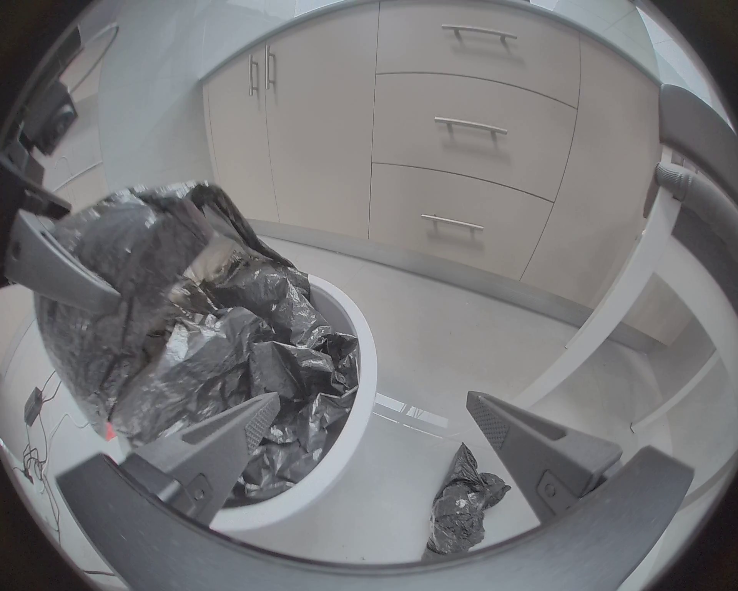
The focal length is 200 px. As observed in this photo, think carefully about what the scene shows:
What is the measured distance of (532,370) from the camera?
387 millimetres

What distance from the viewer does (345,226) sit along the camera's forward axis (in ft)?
1.978

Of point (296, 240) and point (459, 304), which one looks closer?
point (459, 304)

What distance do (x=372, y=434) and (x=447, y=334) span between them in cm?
29.4

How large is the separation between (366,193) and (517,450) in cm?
57.6

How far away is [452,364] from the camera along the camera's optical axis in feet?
1.347

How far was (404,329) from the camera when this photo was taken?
0.483 m

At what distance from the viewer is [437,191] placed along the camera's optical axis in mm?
434

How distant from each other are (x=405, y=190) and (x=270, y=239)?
2.194 ft

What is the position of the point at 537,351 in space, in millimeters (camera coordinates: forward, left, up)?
(430, -455, -148)

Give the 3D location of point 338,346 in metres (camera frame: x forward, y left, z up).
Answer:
(0.142, 0.022, -0.037)

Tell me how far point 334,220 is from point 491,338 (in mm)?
572

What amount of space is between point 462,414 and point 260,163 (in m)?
0.931

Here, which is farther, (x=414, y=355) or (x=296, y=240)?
(x=296, y=240)

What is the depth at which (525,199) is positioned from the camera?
1.156 ft

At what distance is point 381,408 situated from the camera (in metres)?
0.339

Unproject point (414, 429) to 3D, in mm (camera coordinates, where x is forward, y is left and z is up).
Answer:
(306, -79, -234)

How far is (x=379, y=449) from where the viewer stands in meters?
0.281

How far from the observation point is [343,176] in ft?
1.655

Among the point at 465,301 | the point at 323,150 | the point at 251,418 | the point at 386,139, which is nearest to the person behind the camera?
the point at 251,418

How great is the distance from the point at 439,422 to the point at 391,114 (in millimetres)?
656

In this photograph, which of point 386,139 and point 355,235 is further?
point 355,235

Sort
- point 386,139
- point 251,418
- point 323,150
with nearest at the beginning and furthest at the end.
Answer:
point 251,418
point 386,139
point 323,150
